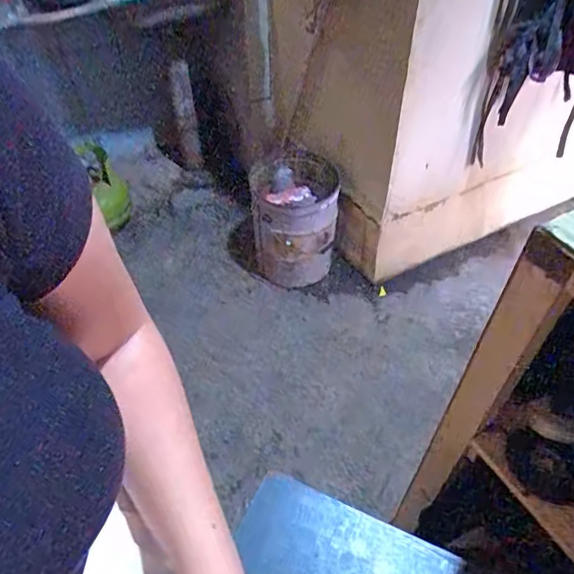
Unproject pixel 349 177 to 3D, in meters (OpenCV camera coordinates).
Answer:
(0.179, -0.317, 1.511)

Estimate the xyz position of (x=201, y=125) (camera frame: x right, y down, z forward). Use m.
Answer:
(-0.296, -0.556, 1.802)

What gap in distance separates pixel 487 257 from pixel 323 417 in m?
0.79

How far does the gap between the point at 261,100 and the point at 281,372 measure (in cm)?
83.6

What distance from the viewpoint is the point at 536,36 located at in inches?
39.34

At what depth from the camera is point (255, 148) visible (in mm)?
1666

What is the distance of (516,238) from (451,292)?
0.28 meters

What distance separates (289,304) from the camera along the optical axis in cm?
163.6

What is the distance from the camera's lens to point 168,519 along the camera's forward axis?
1.220 feet

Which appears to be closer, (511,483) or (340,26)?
(511,483)

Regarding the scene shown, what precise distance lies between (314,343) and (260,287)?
10.47 inches

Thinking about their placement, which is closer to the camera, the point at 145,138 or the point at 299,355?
the point at 299,355

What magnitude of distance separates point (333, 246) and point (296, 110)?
42.9 centimetres

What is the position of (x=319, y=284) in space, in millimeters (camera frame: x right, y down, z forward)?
(103, -7, 1632)

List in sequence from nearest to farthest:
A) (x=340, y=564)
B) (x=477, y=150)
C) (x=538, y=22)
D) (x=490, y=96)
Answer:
(x=340, y=564), (x=538, y=22), (x=490, y=96), (x=477, y=150)

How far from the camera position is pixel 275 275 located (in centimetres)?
165.1

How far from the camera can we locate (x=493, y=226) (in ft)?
6.51

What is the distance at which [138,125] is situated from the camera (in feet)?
6.20

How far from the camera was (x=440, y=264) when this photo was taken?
1735mm

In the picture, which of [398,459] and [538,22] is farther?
[398,459]

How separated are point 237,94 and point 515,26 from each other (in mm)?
896

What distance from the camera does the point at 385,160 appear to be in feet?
4.63

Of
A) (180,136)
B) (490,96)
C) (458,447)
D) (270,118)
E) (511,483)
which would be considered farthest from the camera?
(180,136)
